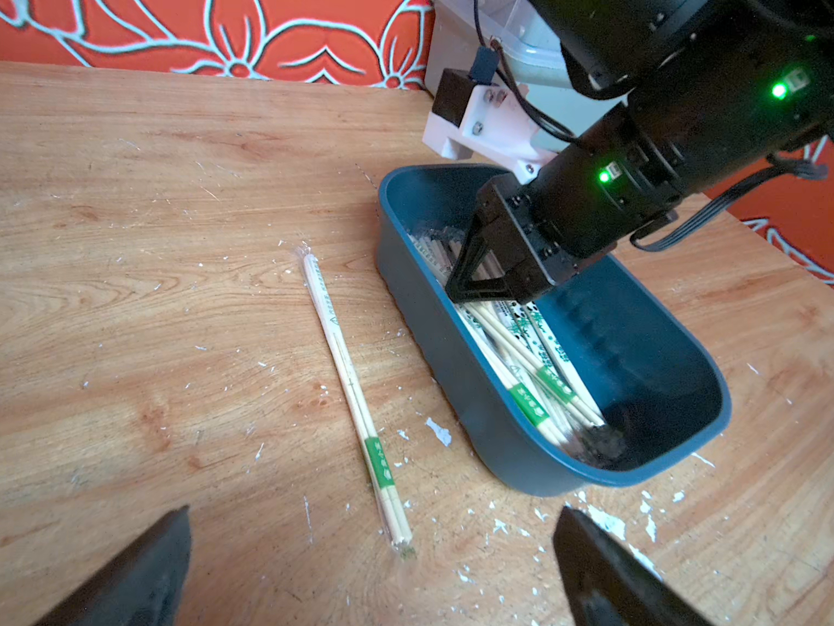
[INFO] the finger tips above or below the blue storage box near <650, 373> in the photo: below
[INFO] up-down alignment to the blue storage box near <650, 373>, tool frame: 6.4 centimeters down
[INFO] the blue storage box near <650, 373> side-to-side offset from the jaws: 20.3 centimeters right
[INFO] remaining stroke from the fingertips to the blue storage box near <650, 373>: 15.7 centimeters
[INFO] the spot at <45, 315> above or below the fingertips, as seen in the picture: above
